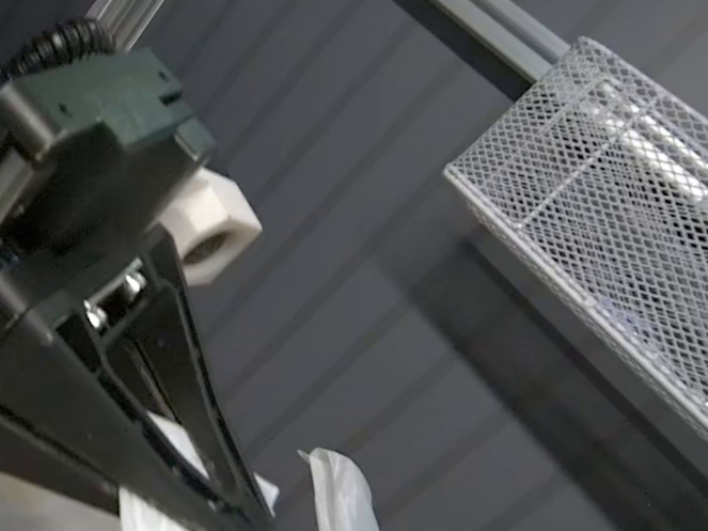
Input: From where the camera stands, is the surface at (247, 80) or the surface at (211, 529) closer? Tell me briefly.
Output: The surface at (211, 529).
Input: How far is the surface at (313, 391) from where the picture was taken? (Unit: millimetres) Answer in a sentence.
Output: The depth is 665 mm.
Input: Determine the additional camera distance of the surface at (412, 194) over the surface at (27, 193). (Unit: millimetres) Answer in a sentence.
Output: It's 548 mm farther away.
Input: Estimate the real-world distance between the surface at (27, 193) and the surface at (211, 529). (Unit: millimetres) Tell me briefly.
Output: About 79 mm.
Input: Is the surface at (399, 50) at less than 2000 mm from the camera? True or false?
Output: true
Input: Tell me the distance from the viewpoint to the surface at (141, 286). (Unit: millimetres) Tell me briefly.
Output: Looks like 160 mm.
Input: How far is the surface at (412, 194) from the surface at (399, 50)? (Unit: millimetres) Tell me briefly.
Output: ~121 mm
